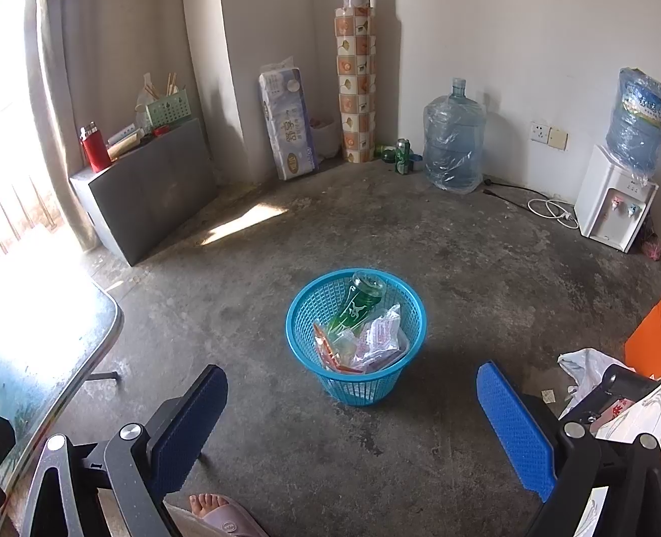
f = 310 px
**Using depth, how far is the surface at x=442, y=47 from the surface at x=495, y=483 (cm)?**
~159.1 cm

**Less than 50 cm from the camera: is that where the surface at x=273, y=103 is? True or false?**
False

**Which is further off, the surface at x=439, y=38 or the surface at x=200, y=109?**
The surface at x=200, y=109

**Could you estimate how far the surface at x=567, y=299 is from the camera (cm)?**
~76.5 cm

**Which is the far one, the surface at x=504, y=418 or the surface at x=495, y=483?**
The surface at x=495, y=483

